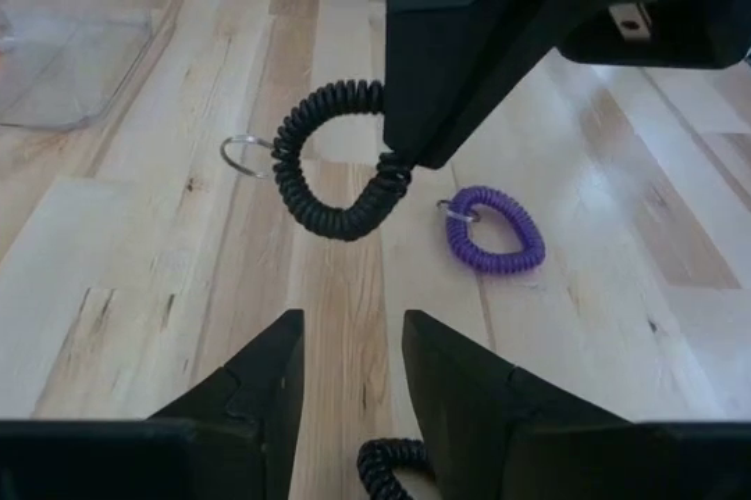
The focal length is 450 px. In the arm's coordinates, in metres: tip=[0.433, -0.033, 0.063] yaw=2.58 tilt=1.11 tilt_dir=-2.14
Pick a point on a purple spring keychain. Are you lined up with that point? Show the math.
Purple spring keychain: at (490, 263)
Where the gripper would land if it went straight down: (343, 442)
Offset right in the picture ~ 0.072 m
Offset up in the picture ~ 0.079 m
Picture right, in the arm's axes = (cos(yaw), sin(yaw)) = (cos(2.58), sin(2.58)) = (-0.846, 0.533)
Picture up, in the arm's axes = (-sin(yaw), cos(yaw)) = (-0.533, -0.846)
Move = offset right * picture right + offset up * picture up = 0.072 * (-0.846, 0.533) + 0.079 * (-0.533, -0.846) = (-0.103, -0.028) m
Target = tip + move = (0.433, -0.033) + (-0.103, -0.028) = (0.330, -0.061) m
Distance to move = sqrt((-0.103)**2 + (-0.028)**2) = 0.107 m
Lined up (within 0.02 m)? 0.107 >= 0.02, so no
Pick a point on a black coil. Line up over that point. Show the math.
Black coil: at (345, 97)
Where the gripper would land if it went straight down: (343, 442)
Offset right in the picture ~ -0.002 m
Offset up in the picture ~ 0.054 m
Picture right, in the arm's axes = (cos(yaw), sin(yaw)) = (cos(2.58), sin(2.58)) = (-0.846, 0.533)
Picture up, in the arm's axes = (-sin(yaw), cos(yaw)) = (-0.533, -0.846)
Move = offset right * picture right + offset up * picture up = -0.002 * (-0.846, 0.533) + 0.054 * (-0.533, -0.846) = (-0.027, -0.047) m
Target = tip + move = (0.433, -0.033) + (-0.027, -0.047) = (0.406, -0.080) m
Distance to move = sqrt((-0.027)**2 + (-0.047)**2) = 0.054 m
Lined up before the move (within 0.02 m)? 0.054 >= 0.02, so no
